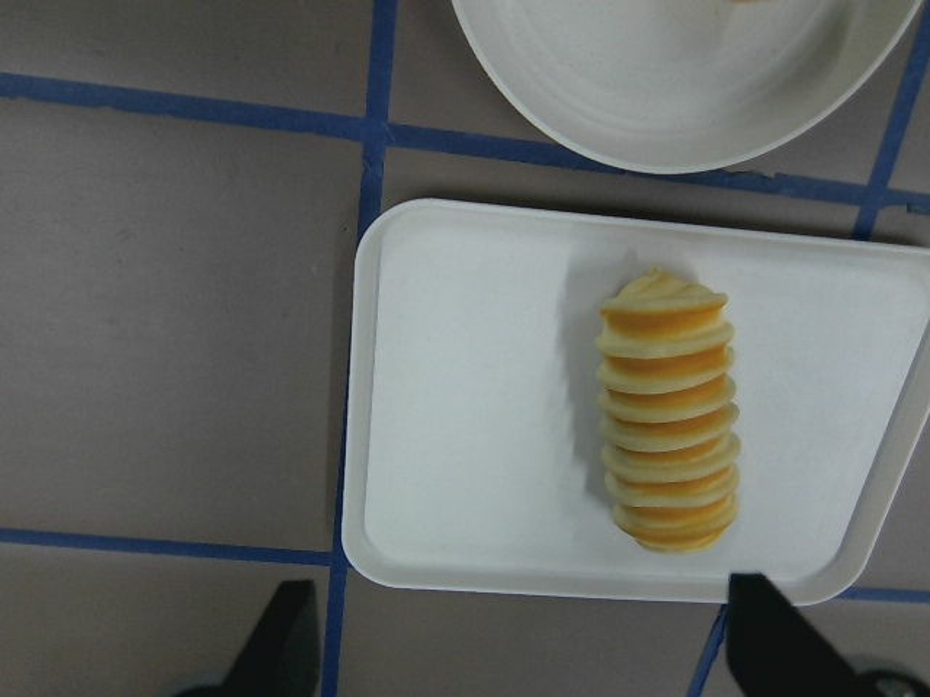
jaw tips to the plate at (475, 492) forward along the tool axis: 21.3 centimeters
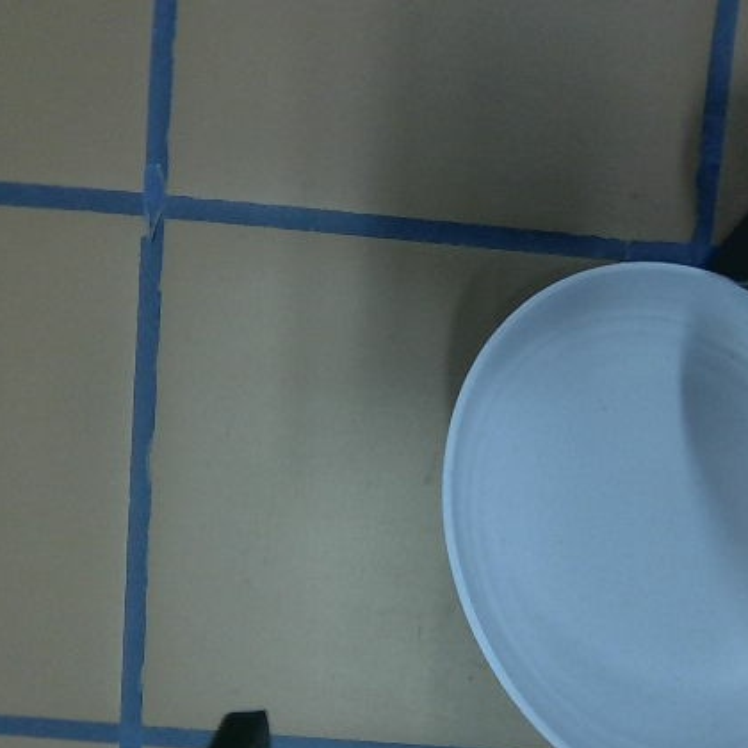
jaw tips to the plate at (688, 533) forward along the tool axis: 18.0 centimeters
